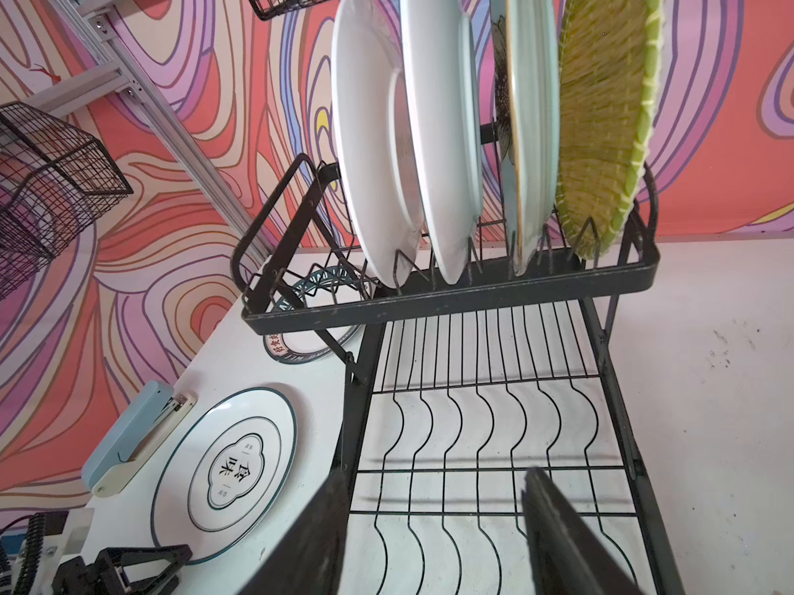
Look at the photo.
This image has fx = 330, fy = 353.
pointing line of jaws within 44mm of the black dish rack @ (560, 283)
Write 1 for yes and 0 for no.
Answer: 0
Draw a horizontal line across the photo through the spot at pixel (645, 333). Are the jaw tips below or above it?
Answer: below
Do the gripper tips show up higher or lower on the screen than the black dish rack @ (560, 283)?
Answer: lower
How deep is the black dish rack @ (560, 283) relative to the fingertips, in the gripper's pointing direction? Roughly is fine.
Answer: 105mm
